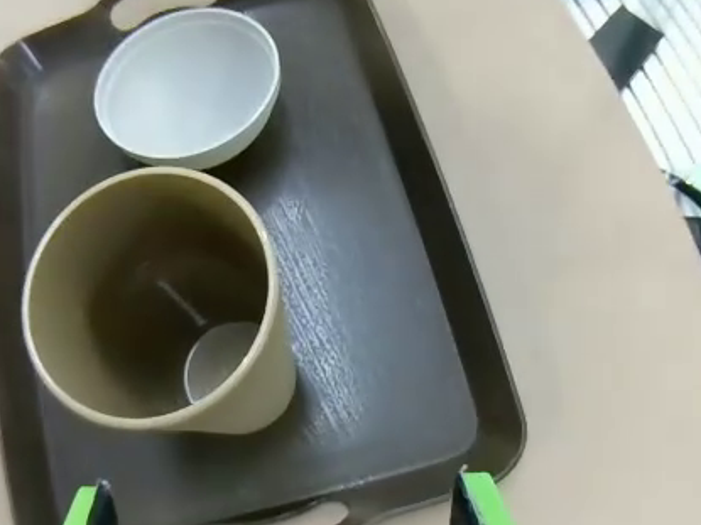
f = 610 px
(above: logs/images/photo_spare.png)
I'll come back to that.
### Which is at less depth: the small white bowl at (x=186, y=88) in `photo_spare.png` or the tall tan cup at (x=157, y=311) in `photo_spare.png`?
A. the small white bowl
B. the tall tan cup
B. the tall tan cup

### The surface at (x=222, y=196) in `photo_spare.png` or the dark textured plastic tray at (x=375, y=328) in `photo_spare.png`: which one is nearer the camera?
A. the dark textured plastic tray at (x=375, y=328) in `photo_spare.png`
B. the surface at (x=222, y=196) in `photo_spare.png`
B. the surface at (x=222, y=196) in `photo_spare.png`

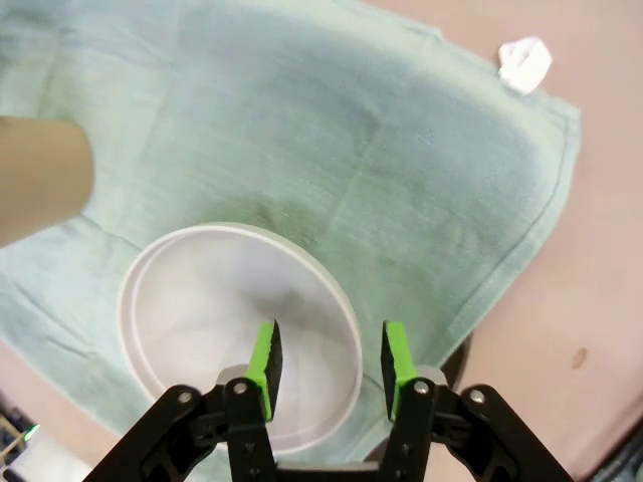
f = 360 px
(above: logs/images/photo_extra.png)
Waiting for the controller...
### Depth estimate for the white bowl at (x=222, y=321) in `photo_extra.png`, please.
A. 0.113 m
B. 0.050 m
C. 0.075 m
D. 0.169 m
D. 0.169 m

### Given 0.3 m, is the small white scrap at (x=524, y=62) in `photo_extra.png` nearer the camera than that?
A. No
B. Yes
B. Yes

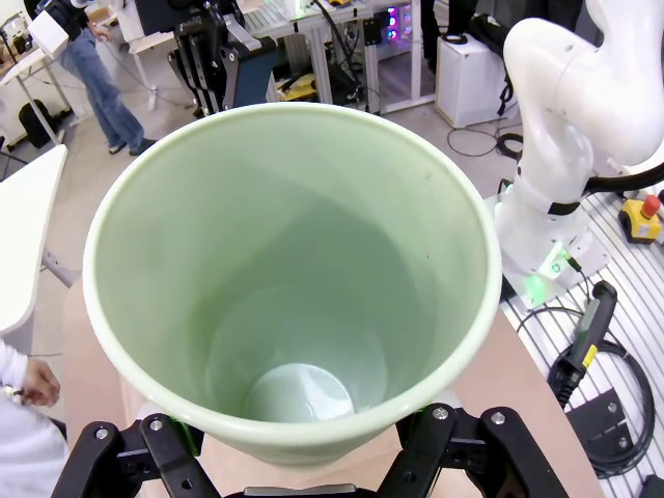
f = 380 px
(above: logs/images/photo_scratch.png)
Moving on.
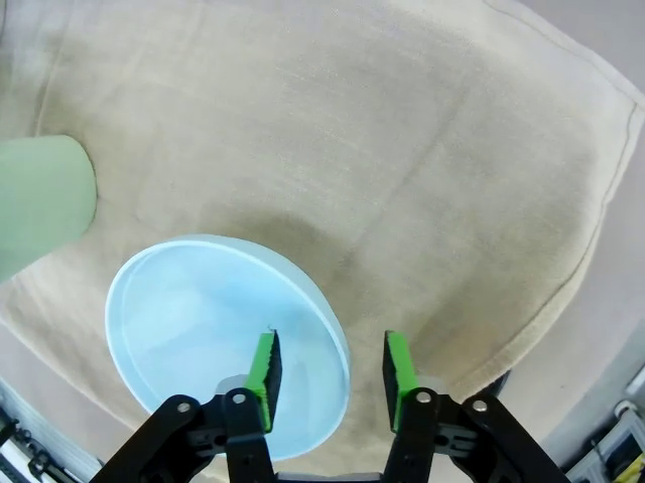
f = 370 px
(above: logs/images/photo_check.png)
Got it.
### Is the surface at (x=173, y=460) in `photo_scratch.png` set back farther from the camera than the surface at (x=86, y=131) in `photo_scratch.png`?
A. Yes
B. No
B. No

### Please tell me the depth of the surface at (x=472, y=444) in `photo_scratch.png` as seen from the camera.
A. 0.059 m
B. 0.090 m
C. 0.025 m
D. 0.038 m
B. 0.090 m

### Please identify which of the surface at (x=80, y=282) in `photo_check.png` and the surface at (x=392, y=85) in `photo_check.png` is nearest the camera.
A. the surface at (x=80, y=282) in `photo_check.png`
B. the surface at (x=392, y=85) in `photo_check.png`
B. the surface at (x=392, y=85) in `photo_check.png`

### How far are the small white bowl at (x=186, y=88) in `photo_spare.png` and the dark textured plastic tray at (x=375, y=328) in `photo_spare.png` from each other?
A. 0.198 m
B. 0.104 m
A. 0.198 m

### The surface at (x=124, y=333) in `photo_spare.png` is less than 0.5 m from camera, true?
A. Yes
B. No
A. Yes

